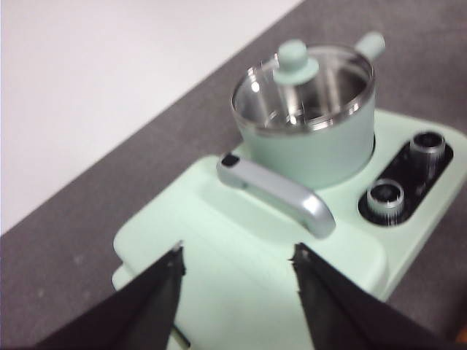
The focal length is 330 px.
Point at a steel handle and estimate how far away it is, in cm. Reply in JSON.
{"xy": [281, 193], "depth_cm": 29.3}
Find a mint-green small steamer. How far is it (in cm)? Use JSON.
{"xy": [310, 142], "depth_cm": 32.6}
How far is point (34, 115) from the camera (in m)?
0.568
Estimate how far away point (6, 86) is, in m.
0.529
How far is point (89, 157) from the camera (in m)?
0.659
